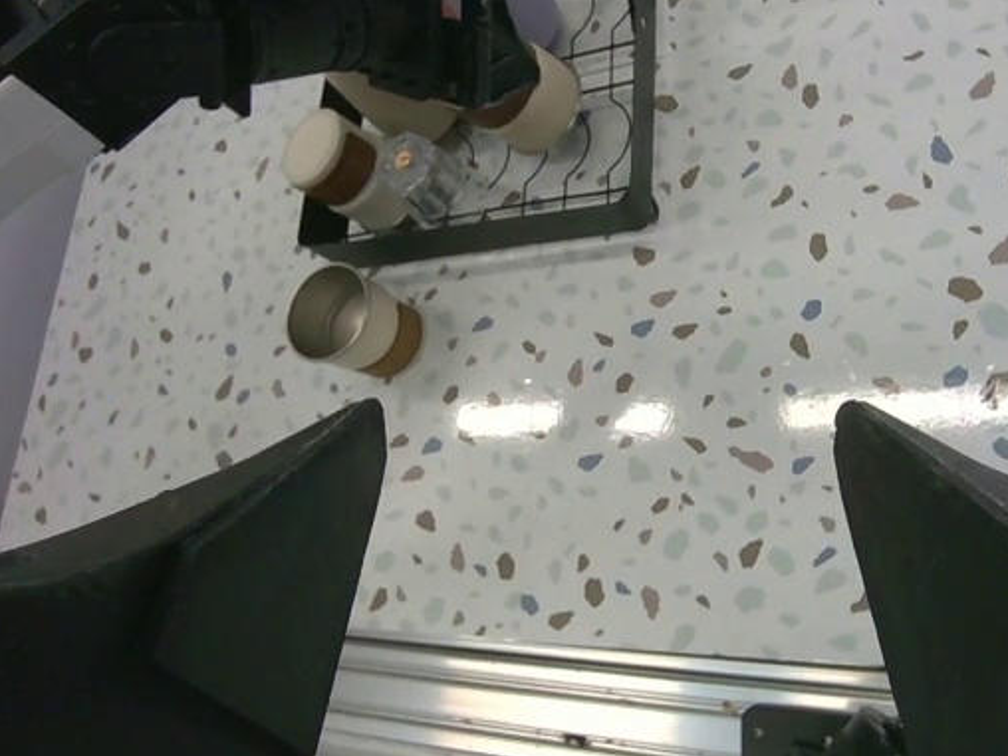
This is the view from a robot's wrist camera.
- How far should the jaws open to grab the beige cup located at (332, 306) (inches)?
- around 2.5 in
